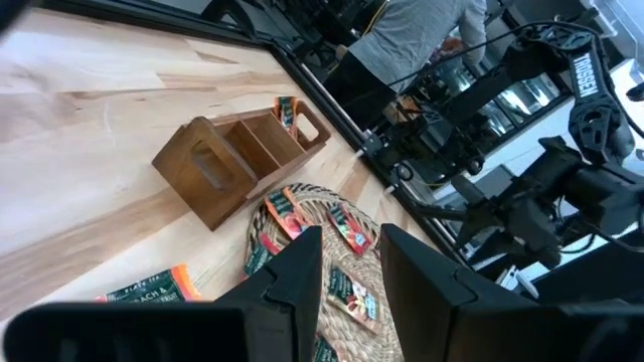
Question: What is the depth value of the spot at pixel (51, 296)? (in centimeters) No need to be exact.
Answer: I'd estimate 17 centimeters.

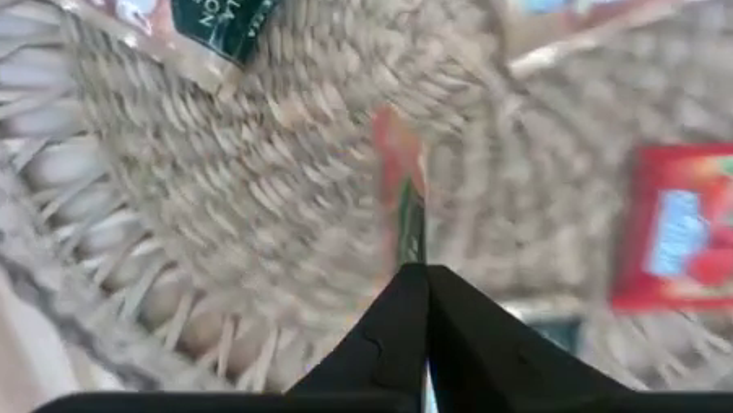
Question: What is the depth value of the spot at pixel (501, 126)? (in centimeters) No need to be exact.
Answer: I'd estimate 17 centimeters.

